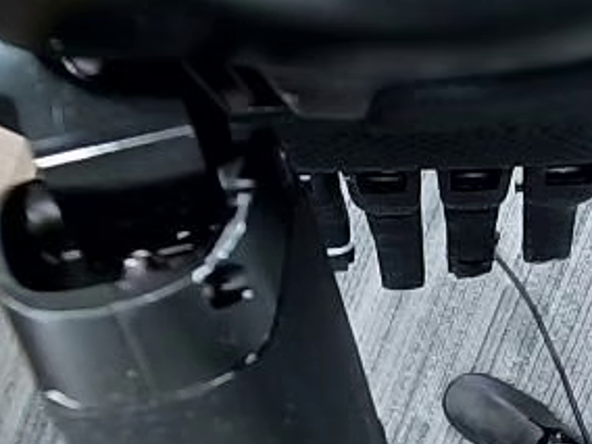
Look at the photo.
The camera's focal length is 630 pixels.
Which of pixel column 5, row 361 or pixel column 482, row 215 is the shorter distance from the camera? pixel column 482, row 215
